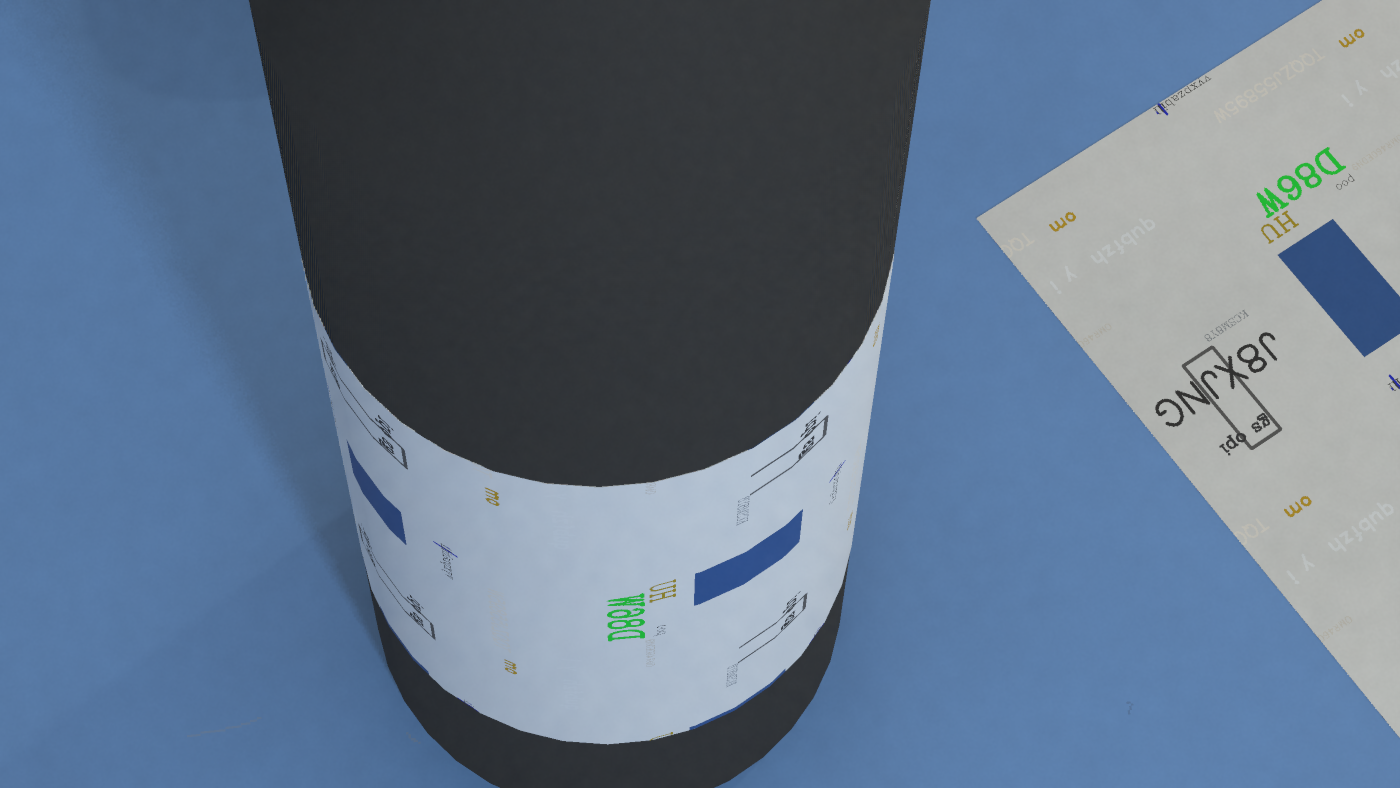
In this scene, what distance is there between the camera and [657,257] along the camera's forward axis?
423mm

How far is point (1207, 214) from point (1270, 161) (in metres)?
0.018

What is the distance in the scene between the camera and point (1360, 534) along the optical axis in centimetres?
65.4

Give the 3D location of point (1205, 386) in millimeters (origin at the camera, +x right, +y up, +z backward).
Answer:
(98, 1, -666)

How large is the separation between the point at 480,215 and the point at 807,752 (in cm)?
23.9

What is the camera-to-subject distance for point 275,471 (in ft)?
2.153

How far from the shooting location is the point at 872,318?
0.498m

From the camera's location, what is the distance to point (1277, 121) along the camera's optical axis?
69.0 cm

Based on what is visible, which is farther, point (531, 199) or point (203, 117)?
point (203, 117)

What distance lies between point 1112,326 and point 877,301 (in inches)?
7.23

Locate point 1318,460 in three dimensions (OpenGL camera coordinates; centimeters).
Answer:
(11.9, -1.3, -66.0)

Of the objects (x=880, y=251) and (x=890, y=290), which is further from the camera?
(x=890, y=290)

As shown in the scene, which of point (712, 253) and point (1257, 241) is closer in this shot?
point (712, 253)

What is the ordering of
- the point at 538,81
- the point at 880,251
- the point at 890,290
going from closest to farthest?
the point at 538,81, the point at 880,251, the point at 890,290

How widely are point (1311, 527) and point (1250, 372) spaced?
0.111 ft

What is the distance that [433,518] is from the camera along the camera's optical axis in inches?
20.45

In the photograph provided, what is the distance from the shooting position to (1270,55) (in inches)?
27.43

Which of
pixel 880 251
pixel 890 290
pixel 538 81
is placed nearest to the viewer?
pixel 538 81

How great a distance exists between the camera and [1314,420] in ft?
2.177

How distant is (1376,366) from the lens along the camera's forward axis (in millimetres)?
668

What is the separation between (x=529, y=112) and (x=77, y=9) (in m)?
0.313

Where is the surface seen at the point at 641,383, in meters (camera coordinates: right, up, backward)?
(-0.008, 0.001, -0.457)

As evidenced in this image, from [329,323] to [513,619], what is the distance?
7.4 centimetres
